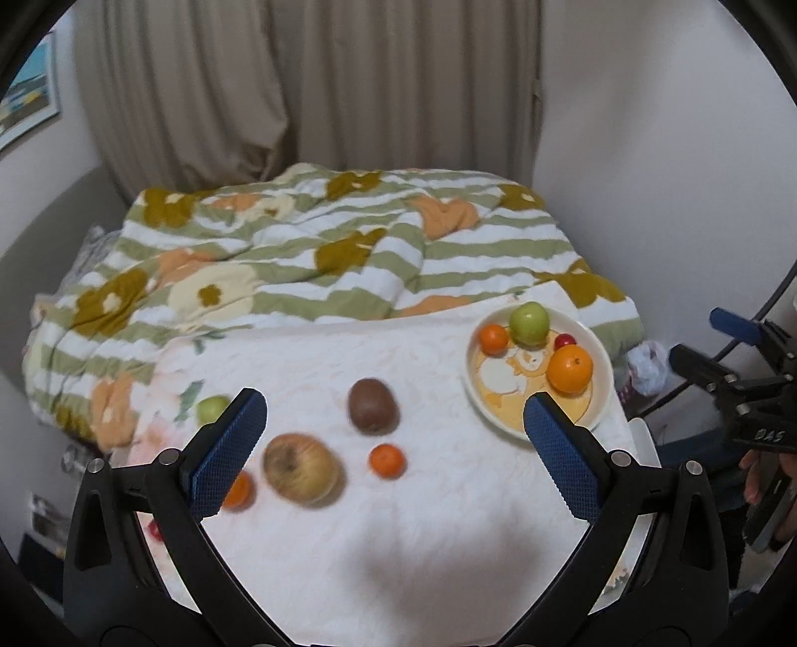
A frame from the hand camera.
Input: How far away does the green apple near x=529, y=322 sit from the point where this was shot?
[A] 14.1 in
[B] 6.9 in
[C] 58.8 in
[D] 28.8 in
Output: A
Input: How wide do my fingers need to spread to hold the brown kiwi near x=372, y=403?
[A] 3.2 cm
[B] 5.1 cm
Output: B
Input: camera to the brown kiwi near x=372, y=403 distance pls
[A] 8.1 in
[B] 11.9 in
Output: B
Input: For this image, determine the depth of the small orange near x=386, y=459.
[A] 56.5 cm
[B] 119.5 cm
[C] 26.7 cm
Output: C
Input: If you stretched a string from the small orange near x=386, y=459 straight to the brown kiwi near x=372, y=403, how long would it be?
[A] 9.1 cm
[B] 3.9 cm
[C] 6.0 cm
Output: C
